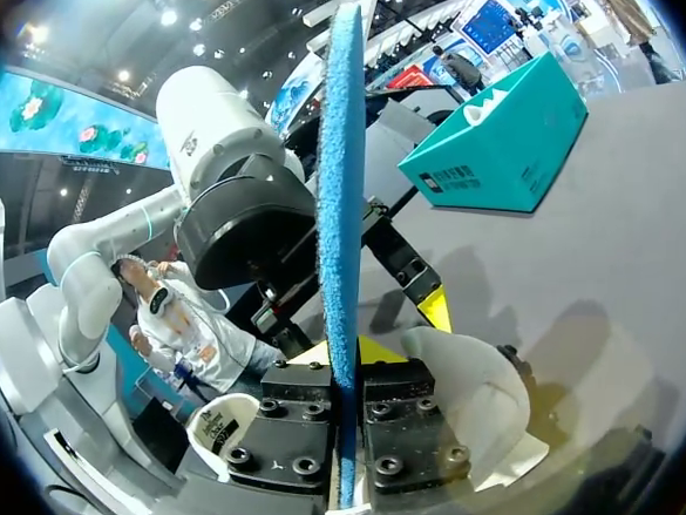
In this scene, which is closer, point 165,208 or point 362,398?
point 362,398

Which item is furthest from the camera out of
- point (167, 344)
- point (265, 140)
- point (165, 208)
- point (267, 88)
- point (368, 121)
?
point (267, 88)

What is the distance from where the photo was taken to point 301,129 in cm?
238.6

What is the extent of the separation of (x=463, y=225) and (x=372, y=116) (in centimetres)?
241.1

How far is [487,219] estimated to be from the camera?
1.154 ft

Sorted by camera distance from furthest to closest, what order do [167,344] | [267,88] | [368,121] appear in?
[267,88] → [368,121] → [167,344]

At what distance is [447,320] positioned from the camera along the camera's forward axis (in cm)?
13.8

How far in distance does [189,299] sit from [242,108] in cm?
121.0

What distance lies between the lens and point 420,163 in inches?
18.04

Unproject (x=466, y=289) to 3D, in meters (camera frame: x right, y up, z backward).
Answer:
(0.156, -0.041, -0.287)

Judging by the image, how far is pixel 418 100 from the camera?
2.31 m

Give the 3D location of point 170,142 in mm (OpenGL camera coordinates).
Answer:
(-163, 106, -174)

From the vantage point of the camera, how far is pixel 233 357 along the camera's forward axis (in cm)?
110.2

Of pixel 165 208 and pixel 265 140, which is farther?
pixel 165 208

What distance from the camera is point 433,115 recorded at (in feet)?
7.63

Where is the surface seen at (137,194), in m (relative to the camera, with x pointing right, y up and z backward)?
(-4.612, 1.355, -4.031)

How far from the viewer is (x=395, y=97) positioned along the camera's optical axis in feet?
7.59

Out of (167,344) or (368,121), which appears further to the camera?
(368,121)

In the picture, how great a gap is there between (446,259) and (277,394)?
0.37m

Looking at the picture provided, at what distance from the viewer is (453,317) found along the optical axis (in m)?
0.27

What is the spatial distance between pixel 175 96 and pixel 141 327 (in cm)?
141.2

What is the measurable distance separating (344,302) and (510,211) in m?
0.36

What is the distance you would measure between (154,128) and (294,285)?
229.50 inches
